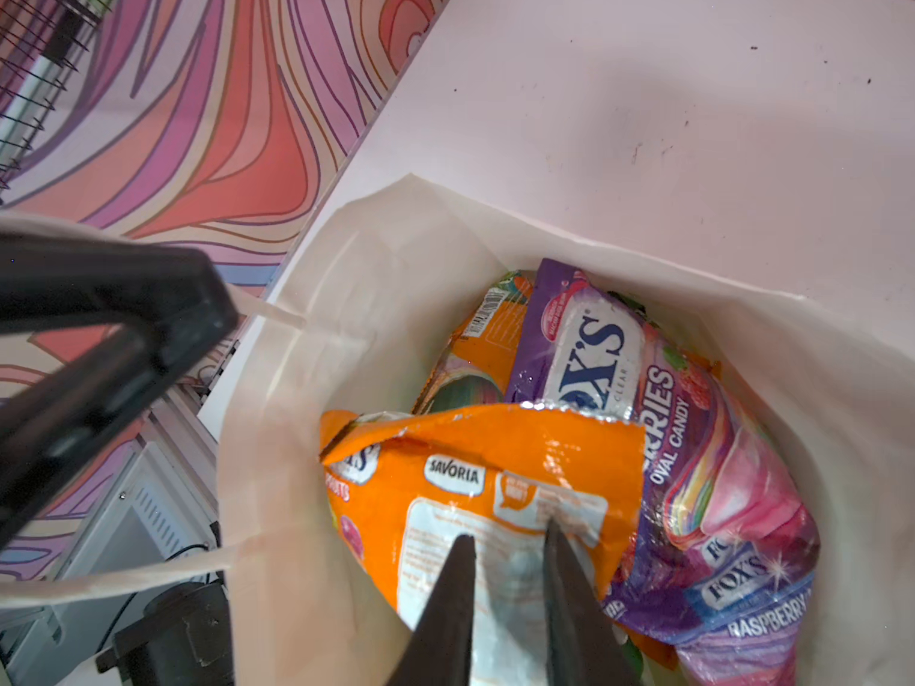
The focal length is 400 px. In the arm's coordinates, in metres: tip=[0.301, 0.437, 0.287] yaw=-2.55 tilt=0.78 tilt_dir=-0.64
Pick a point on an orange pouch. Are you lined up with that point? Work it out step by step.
Orange pouch: pixel (479, 453)
Spot straight below the gripper: (506, 547)
Error right in the picture: about -0.008 m
Error up in the picture: about 0.021 m
Picture right, in the arm's axes = (cos(yaw), sin(yaw)) = (cos(-2.55), sin(-2.55)) = (-0.830, -0.558)
Picture up, in the arm's axes = (-sin(yaw), cos(yaw)) = (0.558, -0.830)
Move = error right * picture right + error up * picture up = -0.008 * (-0.830, -0.558) + 0.021 * (0.558, -0.830) = (0.018, -0.013) m
Target = tip + move = (0.301, 0.437) + (0.018, -0.013) = (0.319, 0.424) m
Length of the move = sqrt(0.018^2 + (-0.013)^2) = 0.022 m
Lined up (within 0.02 m)? 0.022 >= 0.02, so no
